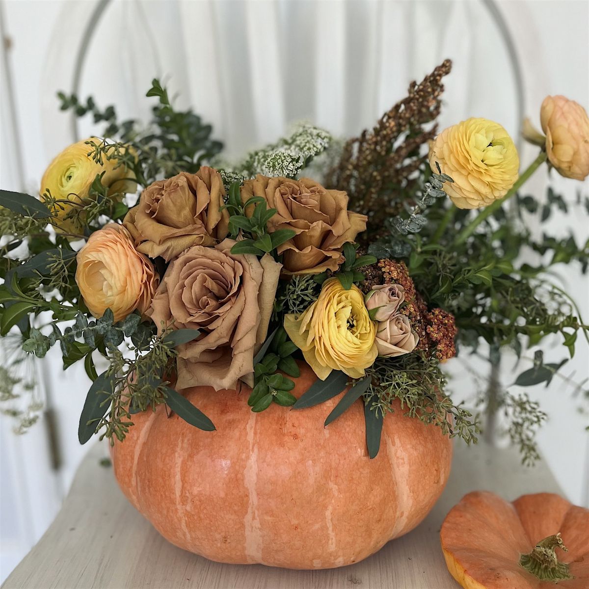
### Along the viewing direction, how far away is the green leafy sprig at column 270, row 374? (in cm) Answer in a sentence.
The camera depth at the green leafy sprig at column 270, row 374 is 55.7 cm.

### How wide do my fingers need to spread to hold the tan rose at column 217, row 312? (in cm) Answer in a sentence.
The real width of the tan rose at column 217, row 312 is roughly 7.2 cm.

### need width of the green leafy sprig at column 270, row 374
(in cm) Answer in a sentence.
Measured across, the green leafy sprig at column 270, row 374 comes to 2.9 cm.

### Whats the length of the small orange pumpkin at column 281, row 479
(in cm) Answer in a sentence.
At its longest, the small orange pumpkin at column 281, row 479 measures roughly 21.3 cm.

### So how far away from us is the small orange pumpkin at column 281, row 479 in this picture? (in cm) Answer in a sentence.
The picture puts the small orange pumpkin at column 281, row 479 at a depth of 54.2 cm.

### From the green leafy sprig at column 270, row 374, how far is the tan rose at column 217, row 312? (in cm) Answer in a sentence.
The distance of the green leafy sprig at column 270, row 374 from the tan rose at column 217, row 312 is about 6.4 cm.

